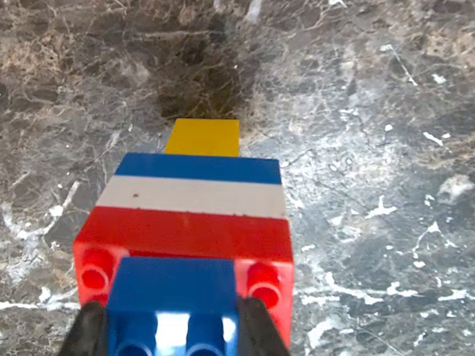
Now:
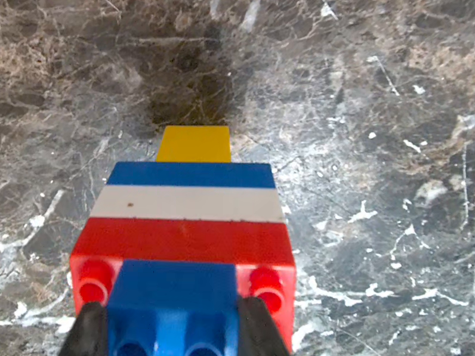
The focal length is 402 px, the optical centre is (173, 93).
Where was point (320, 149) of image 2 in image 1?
[333, 143]
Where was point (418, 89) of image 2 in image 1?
[438, 78]
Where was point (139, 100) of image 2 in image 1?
[147, 94]
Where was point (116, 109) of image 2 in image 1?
[125, 103]
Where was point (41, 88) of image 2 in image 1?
[54, 84]
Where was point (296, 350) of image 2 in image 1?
[315, 346]
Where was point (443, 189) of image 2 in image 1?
[470, 184]
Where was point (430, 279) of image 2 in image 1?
[458, 279]
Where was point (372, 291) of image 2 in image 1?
[393, 290]
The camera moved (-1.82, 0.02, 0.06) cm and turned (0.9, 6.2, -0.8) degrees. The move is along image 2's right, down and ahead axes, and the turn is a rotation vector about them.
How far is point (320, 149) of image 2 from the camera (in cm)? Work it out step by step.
Match in image 1: (333, 143)
Lens distortion: small
Corrected for the turn = (333, 143) rotated by (-0.9, -6.2, 0.8) degrees = (284, 149)
Disparity in x = 284 − 320 = -36 px
Pixels from centre = 284 − 173 = 111 px
Depth = (focal length × move right − pixels from centre × move ahead) / disparity = (402 × (-1.82) − 111 × 0.06) / (-36) = (-731.64 − 6.66) / (-36) = -738.3 / (-36) = 20.5 cm
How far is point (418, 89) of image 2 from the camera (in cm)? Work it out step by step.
Match in image 1: (438, 78)
Lens distortion: small
Corrected for the turn = (438, 78) rotated by (-0.9, -6.2, 0.8) degrees = (380, 88)
Disparity in x = 380 − 418 = -38 px
Pixels from centre = 380 − 173 = 207 px
Depth = (focal length × move right − pixels from centre × move ahead) / disparity = (402 × (-1.82) − 207 × 0.06) / (-38) = (-731.64 − 12.42) / (-38) = -744.06 / (-38) = 19.6 cm
